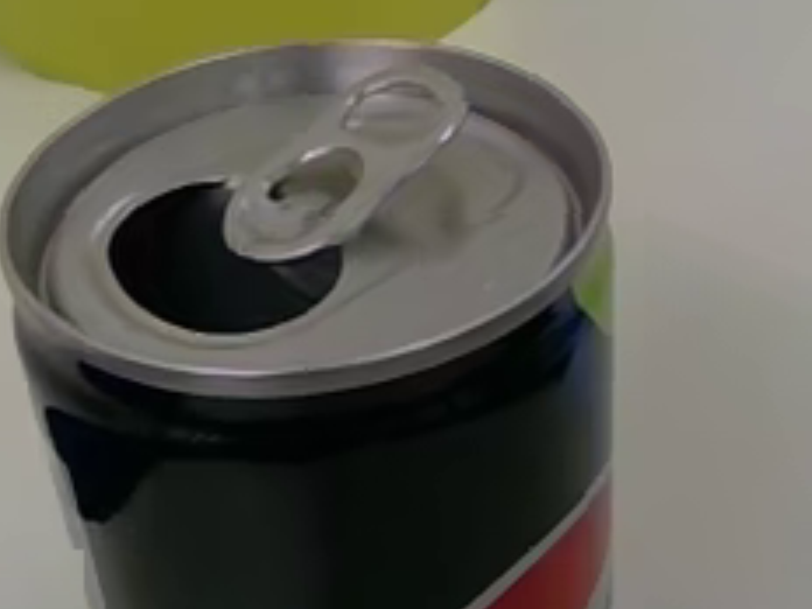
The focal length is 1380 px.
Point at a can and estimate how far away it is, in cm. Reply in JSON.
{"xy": [337, 558], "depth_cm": 10.5}
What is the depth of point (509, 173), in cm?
12.1
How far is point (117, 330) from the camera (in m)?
0.107
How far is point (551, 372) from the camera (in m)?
0.108
